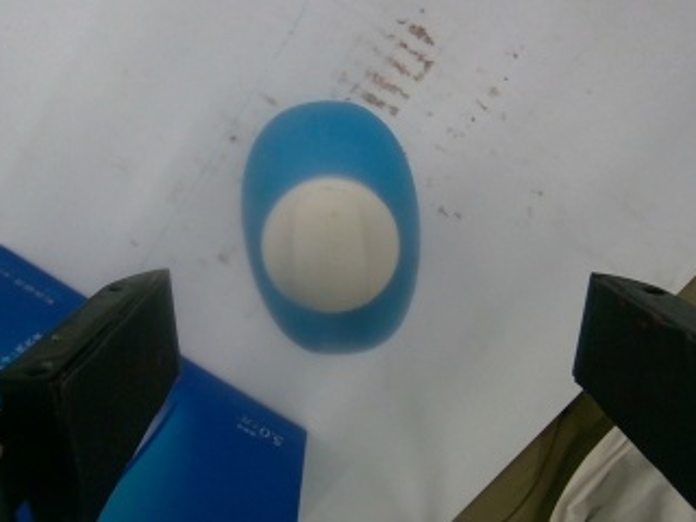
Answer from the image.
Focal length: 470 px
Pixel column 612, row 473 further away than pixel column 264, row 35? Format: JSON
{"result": true}
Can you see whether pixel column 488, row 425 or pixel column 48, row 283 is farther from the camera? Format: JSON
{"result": "pixel column 488, row 425"}
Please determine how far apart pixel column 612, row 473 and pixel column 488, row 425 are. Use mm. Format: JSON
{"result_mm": 184}
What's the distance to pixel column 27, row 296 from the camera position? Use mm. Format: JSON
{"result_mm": 274}
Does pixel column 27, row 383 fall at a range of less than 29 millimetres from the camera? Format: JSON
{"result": false}
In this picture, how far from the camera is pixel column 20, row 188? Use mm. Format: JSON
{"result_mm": 290}
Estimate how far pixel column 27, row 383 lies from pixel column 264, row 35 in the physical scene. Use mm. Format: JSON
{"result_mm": 259}
